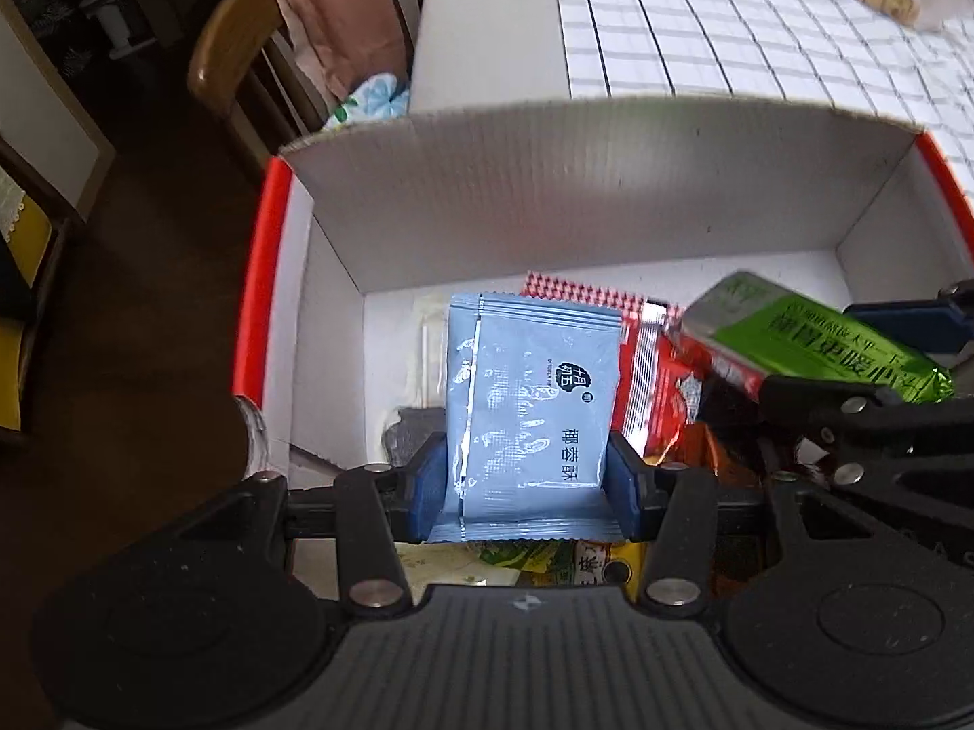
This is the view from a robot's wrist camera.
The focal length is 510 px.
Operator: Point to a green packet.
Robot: (823, 346)
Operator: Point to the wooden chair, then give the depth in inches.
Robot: (244, 26), 16.1 inches
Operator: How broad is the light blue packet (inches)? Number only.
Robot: 1.9
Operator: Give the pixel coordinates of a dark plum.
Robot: Not in frame
